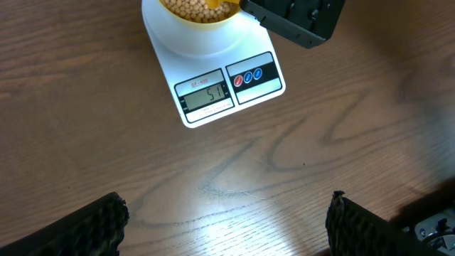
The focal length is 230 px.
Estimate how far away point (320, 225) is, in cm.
34.1
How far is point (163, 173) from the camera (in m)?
0.32
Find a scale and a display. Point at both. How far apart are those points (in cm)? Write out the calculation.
Scale: pixel (218, 60), depth ≈ 30.8 cm
Display: pixel (207, 96), depth ≈ 31.1 cm
Offset in the image plane ≈ 4.9 cm
Depth offset = 31.1 − 30.8 = 0.3 cm
Straight-line distance = √(offset in the image plane² + depth offset²) = √(4.9² + 0.3²) = 4.9 cm
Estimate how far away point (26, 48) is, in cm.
30.4
